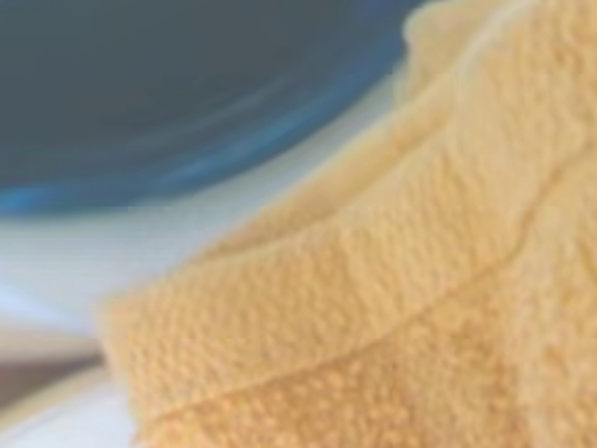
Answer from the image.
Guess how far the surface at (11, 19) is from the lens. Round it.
11 in
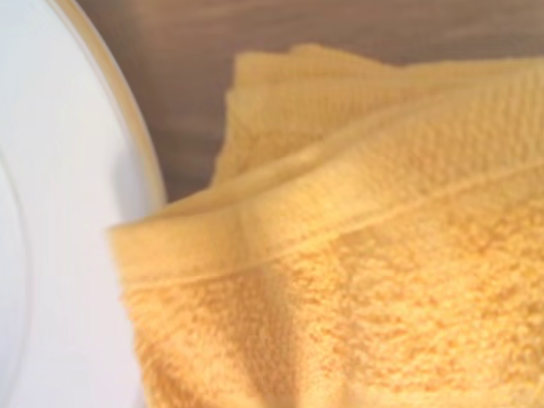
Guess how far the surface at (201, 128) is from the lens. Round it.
7 in
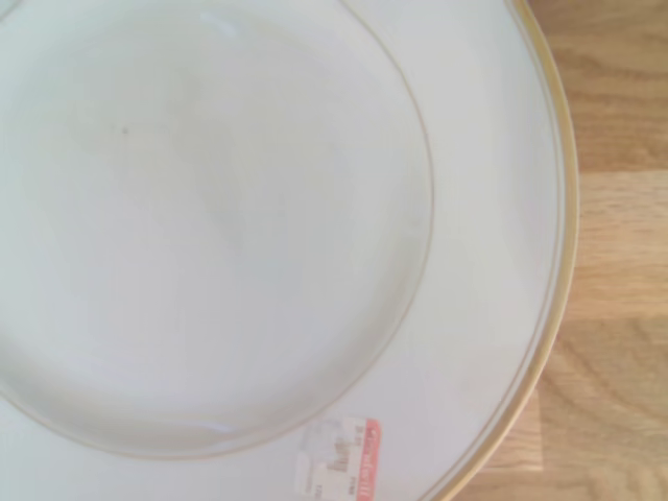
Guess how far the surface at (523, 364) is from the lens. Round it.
8 in
